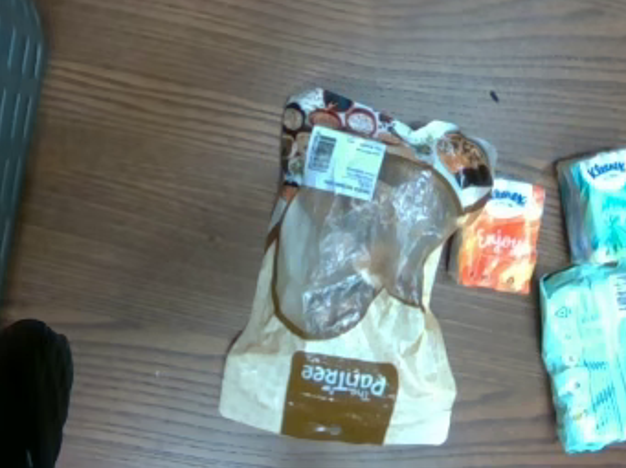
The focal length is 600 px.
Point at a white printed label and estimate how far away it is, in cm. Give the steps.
Position in the image: (342, 156)
Edges: (308, 154), (377, 172)
Apparent size = sqrt((377 - 308)**2 + (172 - 154)**2) = 71 px
Real size ~ 4.6 cm
Distance from the camera = focal length * real size / apparent size = 600 * 4.6 / 71 = 38.9 cm
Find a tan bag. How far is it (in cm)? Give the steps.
Position in the image: (338, 371)
Edges: (327, 438), (400, 123)
Apparent size = sqrt((400 - 327)**2 + (438 - 123)**2) = 323 px
Real size ~ 21.0 cm
Distance from the camera = focal length * real size / apparent size = 600 * 21.0 / 323 = 39.0 cm
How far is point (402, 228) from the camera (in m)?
0.37
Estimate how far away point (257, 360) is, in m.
0.38
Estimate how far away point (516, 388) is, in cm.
42.5
